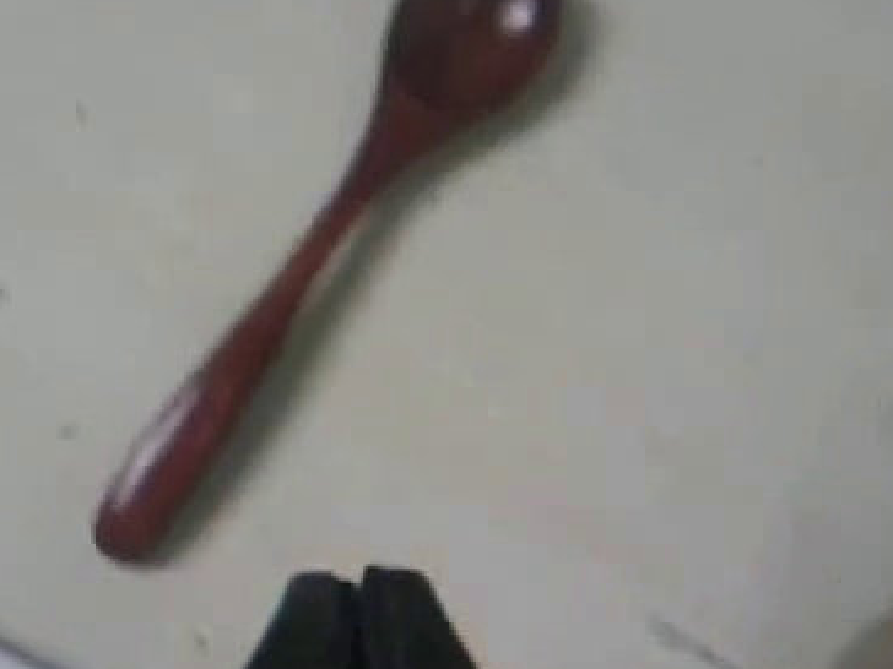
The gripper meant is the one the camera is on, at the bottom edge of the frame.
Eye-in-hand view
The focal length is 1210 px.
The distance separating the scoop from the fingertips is 17.8 cm.
